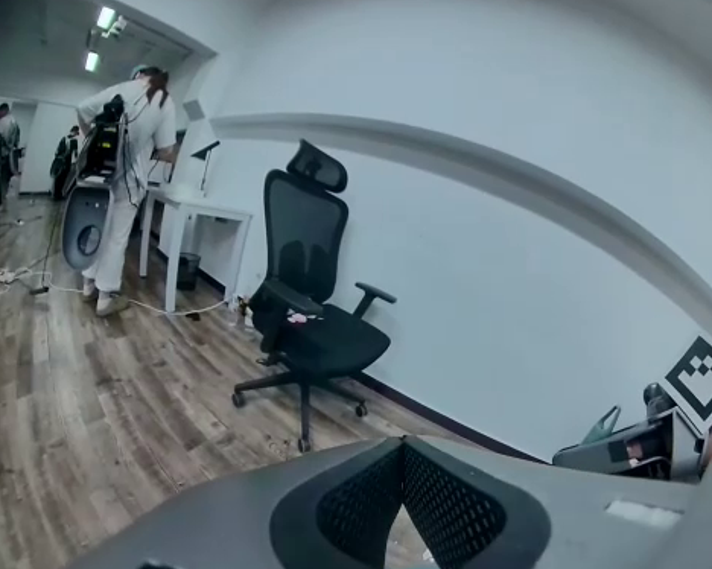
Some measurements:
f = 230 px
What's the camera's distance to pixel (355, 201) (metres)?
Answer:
1.380
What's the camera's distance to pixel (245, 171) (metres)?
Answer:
1.841
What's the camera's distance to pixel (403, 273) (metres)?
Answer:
1.263
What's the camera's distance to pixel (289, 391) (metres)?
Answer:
1.169
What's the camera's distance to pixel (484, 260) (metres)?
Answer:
1.053
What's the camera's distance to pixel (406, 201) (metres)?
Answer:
1.231
